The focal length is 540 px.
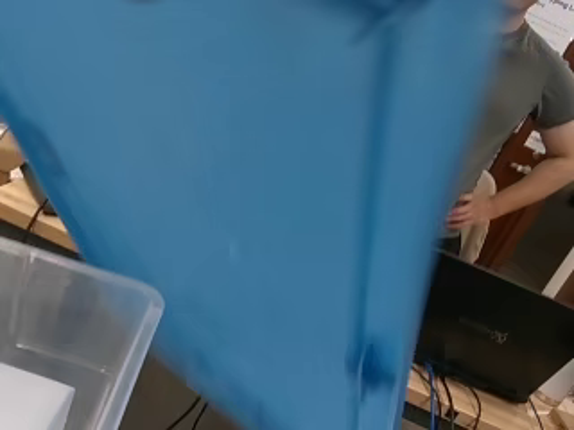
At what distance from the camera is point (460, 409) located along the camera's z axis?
3.240ft

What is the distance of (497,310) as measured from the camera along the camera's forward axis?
3.121ft

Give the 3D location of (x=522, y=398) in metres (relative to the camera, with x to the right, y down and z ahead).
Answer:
(0.453, 0.358, 1.068)

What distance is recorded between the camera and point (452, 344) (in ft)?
3.320

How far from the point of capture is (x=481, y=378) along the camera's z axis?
3.439 ft

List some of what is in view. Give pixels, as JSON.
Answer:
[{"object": "box wall", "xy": [79, 305]}]

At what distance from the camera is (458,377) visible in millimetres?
1052

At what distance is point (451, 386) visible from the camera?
3.410ft

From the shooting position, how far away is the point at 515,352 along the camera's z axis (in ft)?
3.291

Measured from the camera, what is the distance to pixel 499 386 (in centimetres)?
105.5

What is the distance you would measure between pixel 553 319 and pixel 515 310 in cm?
6.5

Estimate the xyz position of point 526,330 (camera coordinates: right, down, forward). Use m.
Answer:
(0.417, 0.204, 0.968)
